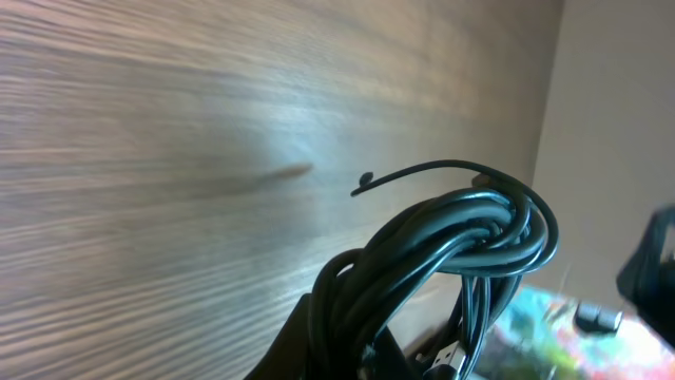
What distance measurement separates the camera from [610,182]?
730 mm

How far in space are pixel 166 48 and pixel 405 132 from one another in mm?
250

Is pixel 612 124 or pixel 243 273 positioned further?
pixel 612 124

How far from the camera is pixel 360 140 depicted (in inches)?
12.50

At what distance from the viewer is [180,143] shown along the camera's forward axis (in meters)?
0.199

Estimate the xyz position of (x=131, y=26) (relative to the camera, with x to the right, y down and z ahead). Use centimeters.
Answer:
(-10.4, -8.3, 17.0)

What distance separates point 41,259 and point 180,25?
0.451ft

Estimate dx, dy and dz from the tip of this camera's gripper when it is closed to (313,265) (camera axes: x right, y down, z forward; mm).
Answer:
(-21, 32, 206)

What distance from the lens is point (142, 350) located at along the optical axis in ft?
0.672

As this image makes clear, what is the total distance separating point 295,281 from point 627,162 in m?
0.778

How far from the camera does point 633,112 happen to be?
69.3 centimetres

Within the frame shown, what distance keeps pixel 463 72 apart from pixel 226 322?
405 millimetres

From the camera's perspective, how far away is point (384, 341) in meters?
0.066

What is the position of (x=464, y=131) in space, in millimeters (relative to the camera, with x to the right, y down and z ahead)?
(178, -84, 482)

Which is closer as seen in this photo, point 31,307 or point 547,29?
point 31,307

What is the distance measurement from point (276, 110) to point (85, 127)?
115 mm

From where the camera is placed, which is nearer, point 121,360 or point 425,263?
point 425,263

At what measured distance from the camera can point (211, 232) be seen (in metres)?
0.224

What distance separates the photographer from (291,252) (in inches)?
11.02

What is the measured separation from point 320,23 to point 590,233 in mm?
802

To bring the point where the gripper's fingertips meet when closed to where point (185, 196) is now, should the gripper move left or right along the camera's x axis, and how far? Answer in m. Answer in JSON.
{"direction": "left", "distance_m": 0.092}

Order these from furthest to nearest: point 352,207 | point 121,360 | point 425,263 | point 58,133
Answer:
point 352,207 > point 121,360 > point 58,133 > point 425,263

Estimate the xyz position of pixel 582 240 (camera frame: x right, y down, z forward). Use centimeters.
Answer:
(55.8, 11.2, 77.3)

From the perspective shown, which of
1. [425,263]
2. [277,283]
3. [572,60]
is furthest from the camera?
[572,60]

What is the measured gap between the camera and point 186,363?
8.96 inches

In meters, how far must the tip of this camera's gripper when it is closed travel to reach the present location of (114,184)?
0.148

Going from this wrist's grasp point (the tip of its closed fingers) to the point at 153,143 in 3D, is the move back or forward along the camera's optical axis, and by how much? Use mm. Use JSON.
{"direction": "forward", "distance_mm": 93}
